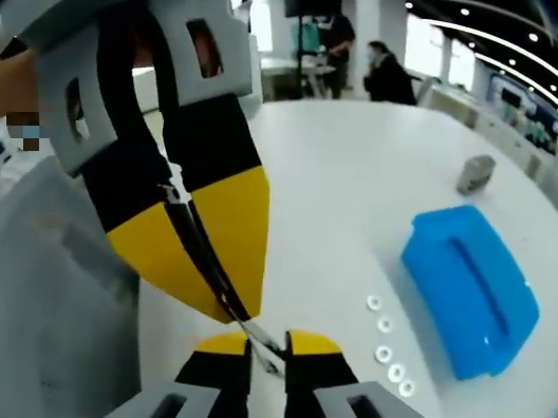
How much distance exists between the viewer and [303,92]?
84.29 inches

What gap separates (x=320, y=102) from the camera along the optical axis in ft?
2.141

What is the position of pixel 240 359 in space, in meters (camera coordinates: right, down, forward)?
(-0.013, 0.053, 0.066)

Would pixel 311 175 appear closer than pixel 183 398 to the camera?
No

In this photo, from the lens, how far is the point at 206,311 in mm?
66

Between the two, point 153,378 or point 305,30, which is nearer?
point 153,378

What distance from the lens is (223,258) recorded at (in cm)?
6.2

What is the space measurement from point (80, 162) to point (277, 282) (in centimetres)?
18.1

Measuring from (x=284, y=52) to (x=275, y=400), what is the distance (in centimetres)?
446.0

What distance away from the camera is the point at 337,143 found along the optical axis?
419 millimetres

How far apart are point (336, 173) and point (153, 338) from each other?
1.034 feet

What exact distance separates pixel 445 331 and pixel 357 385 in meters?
0.156

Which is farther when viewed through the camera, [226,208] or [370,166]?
[370,166]

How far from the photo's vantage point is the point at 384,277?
19.8 cm

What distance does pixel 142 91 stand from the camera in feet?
9.305

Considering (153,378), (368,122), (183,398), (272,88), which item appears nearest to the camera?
(183,398)

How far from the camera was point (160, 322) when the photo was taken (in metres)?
0.159

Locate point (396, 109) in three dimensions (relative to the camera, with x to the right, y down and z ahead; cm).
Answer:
(43.7, -37.1, 68.8)

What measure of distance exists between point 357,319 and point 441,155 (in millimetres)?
460

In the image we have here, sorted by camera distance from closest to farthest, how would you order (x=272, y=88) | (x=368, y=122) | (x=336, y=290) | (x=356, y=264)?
(x=336, y=290)
(x=356, y=264)
(x=368, y=122)
(x=272, y=88)

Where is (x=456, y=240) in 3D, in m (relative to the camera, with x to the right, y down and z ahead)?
(0.220, 0.035, 0.212)

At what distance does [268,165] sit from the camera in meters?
0.349

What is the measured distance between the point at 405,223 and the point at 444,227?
57 mm
